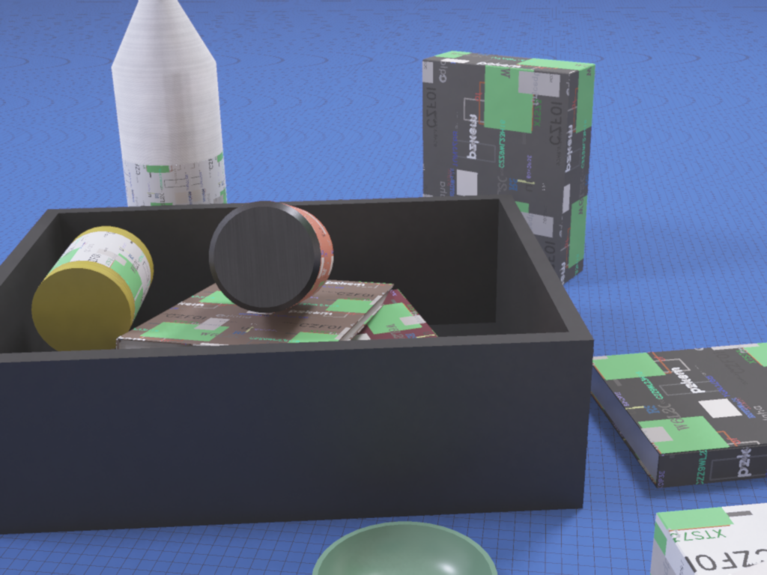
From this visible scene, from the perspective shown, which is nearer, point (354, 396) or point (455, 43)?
point (354, 396)

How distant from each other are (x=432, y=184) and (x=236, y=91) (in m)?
0.992

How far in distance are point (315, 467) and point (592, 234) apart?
607 mm

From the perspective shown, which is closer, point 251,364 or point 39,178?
point 251,364

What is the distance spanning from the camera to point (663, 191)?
50.85 inches

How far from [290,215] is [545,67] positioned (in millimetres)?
393

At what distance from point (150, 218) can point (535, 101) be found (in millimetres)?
369

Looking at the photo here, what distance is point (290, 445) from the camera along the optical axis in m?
0.625

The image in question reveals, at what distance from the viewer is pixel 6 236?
1175mm

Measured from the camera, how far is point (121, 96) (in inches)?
33.54

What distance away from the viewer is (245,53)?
2.355 metres

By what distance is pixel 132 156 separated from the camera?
0.867 m

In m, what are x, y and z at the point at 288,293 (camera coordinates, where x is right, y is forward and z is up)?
(-0.062, 0.662, -0.004)

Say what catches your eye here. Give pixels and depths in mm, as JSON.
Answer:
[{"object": "bottle", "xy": [93, 291], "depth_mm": 673}, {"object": "box", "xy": [513, 141], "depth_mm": 973}]

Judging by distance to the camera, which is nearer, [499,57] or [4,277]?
[4,277]

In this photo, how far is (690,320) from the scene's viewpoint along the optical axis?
922mm

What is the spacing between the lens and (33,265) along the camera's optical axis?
0.784 m

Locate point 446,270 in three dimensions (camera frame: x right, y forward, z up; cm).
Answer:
(5.6, 89.6, 1.5)
